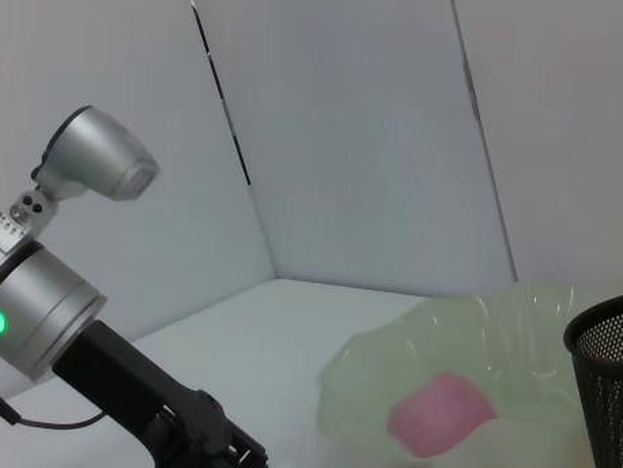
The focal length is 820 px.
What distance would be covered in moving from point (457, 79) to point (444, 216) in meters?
0.132

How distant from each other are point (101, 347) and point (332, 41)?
454 millimetres

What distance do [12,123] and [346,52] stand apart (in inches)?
14.31

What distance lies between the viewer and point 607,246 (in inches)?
23.52

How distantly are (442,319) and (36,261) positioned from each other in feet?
0.960

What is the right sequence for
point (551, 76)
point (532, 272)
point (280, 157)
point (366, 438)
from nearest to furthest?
1. point (366, 438)
2. point (551, 76)
3. point (532, 272)
4. point (280, 157)

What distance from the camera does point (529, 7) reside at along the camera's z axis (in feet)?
1.887

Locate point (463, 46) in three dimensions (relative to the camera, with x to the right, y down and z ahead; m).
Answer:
(0.116, -0.143, 0.640)

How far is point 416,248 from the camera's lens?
78.5 cm

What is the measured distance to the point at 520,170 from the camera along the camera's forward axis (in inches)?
25.16

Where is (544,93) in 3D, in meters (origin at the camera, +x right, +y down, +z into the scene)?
(0.165, -0.100, 0.592)

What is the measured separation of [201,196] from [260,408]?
1.288 ft

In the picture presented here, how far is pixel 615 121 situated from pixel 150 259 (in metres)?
0.572

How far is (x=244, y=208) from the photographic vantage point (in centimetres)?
101.7

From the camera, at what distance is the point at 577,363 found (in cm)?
34.8

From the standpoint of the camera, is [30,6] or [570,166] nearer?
[570,166]

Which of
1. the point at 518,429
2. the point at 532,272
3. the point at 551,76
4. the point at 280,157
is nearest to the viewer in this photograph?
the point at 518,429

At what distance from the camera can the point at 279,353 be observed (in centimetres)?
76.7

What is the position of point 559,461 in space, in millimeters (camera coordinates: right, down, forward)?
(128, 117, 423)

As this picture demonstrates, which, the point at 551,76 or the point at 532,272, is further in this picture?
the point at 532,272

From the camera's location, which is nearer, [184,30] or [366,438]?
[366,438]

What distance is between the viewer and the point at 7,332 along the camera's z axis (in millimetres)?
392

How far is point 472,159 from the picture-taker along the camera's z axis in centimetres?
67.8
